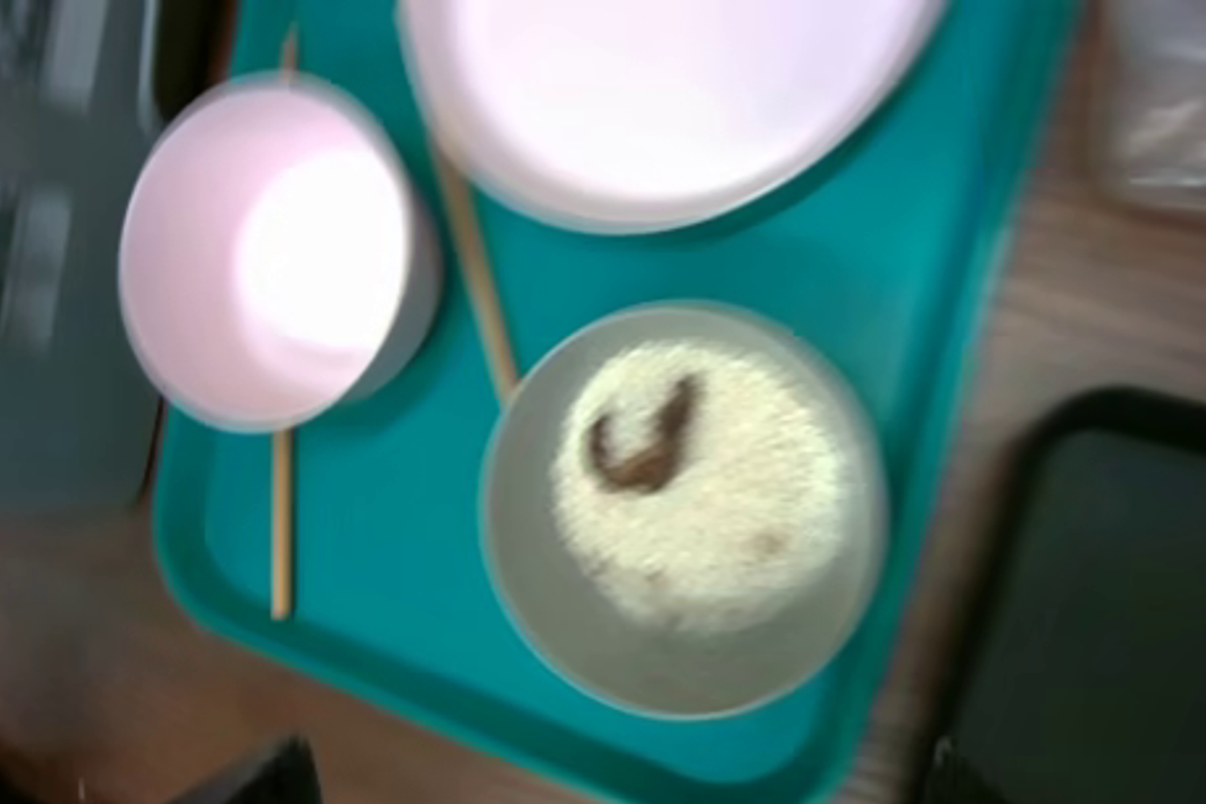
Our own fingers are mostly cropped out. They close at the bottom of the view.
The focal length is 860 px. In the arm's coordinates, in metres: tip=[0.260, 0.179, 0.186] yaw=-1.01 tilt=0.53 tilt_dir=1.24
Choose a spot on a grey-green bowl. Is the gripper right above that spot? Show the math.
Grey-green bowl: at (668, 673)
Going straight down, the gripper lands at: (819, 572)
Offset right in the picture ≈ -0.044 m
Offset up in the picture ≈ -0.033 m
Picture right, in the arm's axes = (cos(yaw), sin(yaw)) = (cos(-1.01), sin(-1.01)) = (0.532, -0.847)
Picture up, in the arm's axes = (-sin(yaw), cos(yaw)) = (0.847, 0.532)
Move = offset right × picture right + offset up × picture up = -0.044 × (0.532, -0.847) + (-0.033) × (0.847, 0.532) = (-0.051, 0.020) m
New position = tip + move = (0.260, 0.179) + (-0.051, 0.020) = (0.209, 0.199) m
Length of the move = √((-0.051)² + 0.020²) = 0.055 m
Lined up (within 0.02 m)? 0.055 ≥ 0.02, so no
